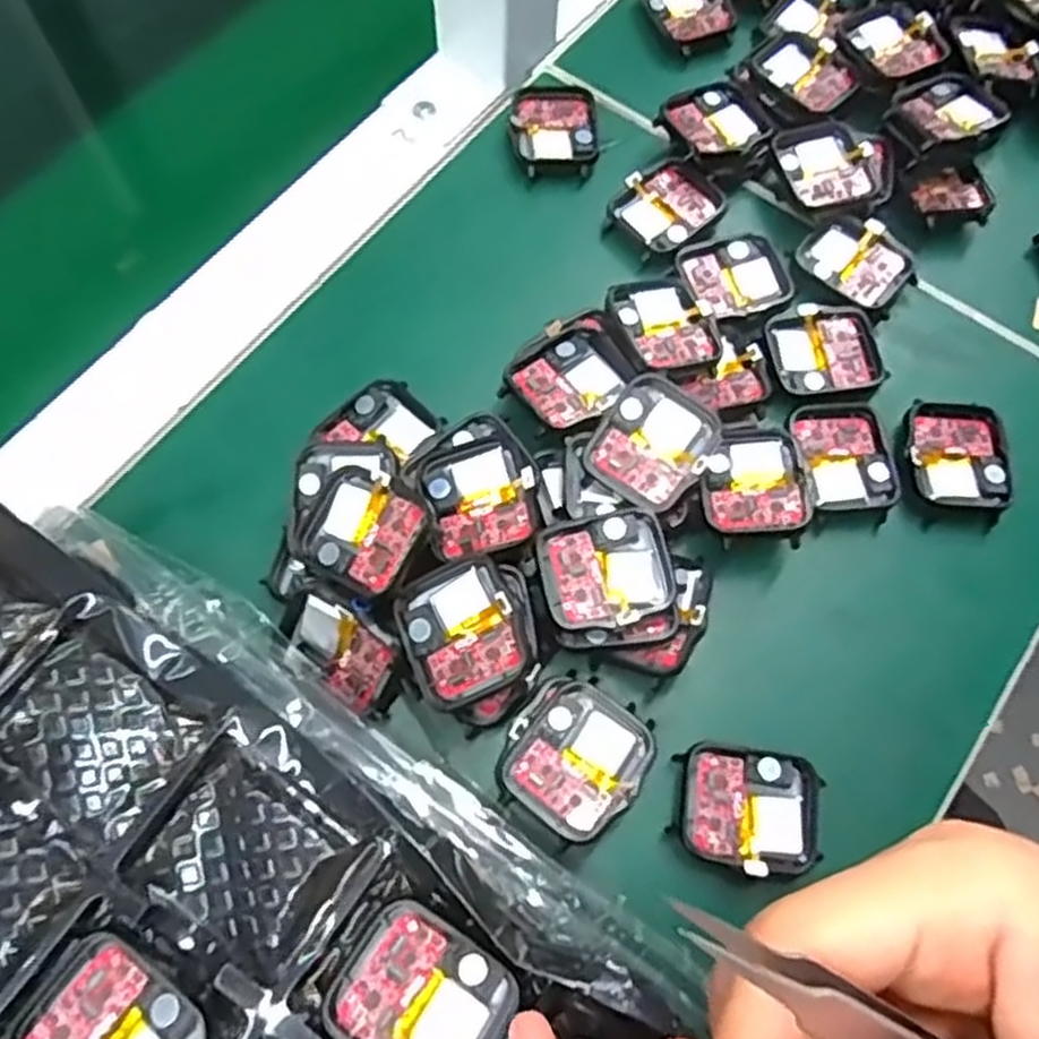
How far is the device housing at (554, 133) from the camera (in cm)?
37.4
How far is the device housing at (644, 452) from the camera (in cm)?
29.6
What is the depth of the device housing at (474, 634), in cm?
26.8
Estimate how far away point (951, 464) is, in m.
0.315
